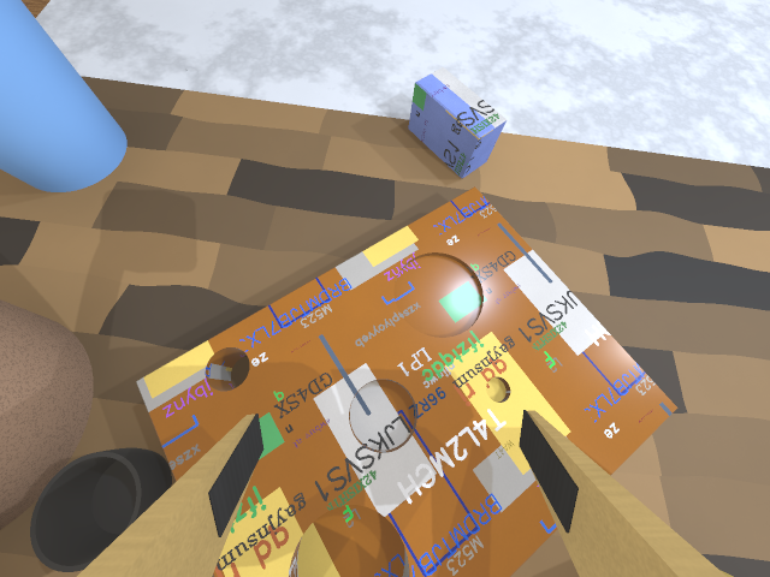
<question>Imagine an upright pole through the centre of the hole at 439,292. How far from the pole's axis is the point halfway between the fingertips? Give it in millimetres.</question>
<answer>Approx. 68 millimeters</answer>
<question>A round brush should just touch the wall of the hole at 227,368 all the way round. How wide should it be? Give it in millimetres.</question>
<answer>Approx. 20 millimeters</answer>
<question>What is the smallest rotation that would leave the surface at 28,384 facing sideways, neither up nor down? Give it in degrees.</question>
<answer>Approx. 5 deg</answer>
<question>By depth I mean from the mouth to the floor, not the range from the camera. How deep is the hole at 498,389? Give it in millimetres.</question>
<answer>Approx. 5 millimeters</answer>
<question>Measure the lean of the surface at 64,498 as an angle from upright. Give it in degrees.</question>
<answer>Approx. 3 deg</answer>
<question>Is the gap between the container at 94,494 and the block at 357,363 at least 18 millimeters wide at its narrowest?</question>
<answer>No</answer>
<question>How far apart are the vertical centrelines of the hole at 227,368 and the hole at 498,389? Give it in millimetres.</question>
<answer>Approx. 125 millimeters</answer>
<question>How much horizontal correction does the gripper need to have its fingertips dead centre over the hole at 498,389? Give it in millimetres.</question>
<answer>Approx. 54 millimeters</answer>
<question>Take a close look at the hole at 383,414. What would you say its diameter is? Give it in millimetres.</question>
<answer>Approx. 30 millimeters</answer>
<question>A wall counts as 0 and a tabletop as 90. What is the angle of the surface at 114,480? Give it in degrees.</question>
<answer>Approx. 90 deg</answer>
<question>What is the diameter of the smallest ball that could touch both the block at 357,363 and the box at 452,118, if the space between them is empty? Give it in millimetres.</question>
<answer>Approx. 27 millimeters</answer>
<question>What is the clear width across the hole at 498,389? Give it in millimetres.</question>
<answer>Approx. 12 millimeters</answer>
